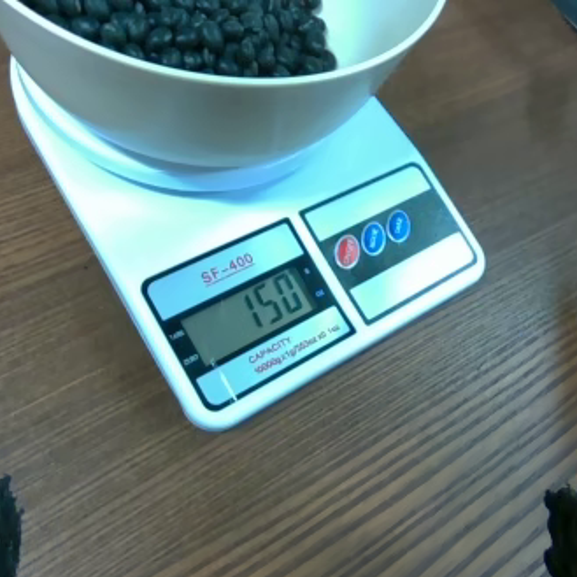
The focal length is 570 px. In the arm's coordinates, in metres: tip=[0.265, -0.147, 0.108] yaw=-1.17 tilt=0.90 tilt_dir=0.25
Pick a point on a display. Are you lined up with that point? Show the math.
Display: at (237, 321)
Going straight down, the gripper lands at: (226, 548)
Gap right in the image ≈ -0.002 m
Gap up in the image ≈ 0.079 m
Image right, in the arm's axes = (cos(yaw), sin(yaw)) = (cos(-1.17), sin(-1.17)) = (0.390, -0.921)
Image up, in the arm's axes = (-sin(yaw), cos(yaw)) = (0.921, 0.390)
Move = gap right × image right + gap up × image up = -0.002 × (0.390, -0.921) + 0.079 × (0.921, 0.390) = (0.072, 0.033) m
Target = tip + move = (0.265, -0.147) + (0.072, 0.033) = (0.337, -0.114) m
Length of the move = √(0.072² + 0.033²) = 0.079 m
Lined up (within 0.02 m)? 0.079 ≥ 0.02, so no
